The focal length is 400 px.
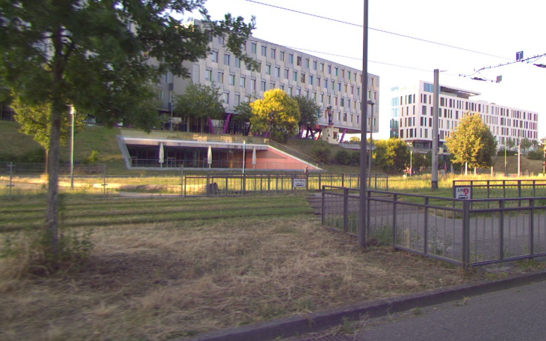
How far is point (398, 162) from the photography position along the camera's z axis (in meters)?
73.4

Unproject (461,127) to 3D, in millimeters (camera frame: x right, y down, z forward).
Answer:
(28523, -6263, 58345)

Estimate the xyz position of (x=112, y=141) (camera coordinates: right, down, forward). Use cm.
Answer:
(-2077, -369, 5565)

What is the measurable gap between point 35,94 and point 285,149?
63.1 metres

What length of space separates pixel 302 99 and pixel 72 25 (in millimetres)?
76095

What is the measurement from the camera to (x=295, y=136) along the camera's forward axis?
250 feet

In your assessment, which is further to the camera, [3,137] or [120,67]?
[3,137]

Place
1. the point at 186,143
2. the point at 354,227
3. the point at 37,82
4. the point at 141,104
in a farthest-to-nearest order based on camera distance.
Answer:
the point at 186,143 > the point at 354,227 > the point at 141,104 > the point at 37,82

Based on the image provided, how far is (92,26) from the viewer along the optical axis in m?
4.04

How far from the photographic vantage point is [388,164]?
245 feet

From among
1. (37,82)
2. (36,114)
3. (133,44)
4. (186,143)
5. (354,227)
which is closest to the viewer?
(133,44)

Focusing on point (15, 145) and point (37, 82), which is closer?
point (37, 82)

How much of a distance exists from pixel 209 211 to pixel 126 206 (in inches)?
104

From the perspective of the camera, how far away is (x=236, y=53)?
597 cm

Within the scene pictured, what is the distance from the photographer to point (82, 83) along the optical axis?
5377mm

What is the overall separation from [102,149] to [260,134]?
2706 centimetres

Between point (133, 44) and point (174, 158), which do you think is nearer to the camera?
point (133, 44)

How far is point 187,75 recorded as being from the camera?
5.61 metres

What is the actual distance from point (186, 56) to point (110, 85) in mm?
1710

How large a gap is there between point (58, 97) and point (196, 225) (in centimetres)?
381

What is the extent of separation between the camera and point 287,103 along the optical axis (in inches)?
2749

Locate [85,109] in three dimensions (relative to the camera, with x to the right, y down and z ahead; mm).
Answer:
(-2783, -885, 6399)

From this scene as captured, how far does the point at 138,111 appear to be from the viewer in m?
6.41
